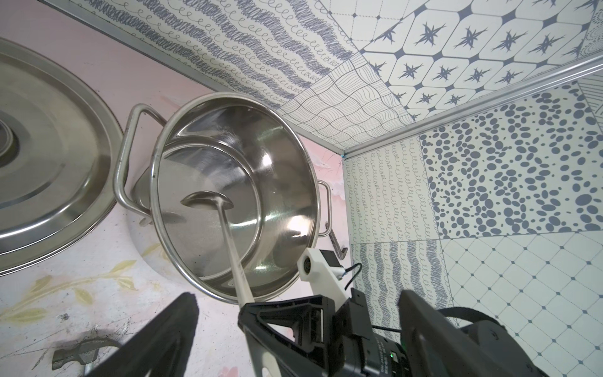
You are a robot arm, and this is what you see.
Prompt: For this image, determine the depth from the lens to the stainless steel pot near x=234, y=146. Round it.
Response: 43 cm.

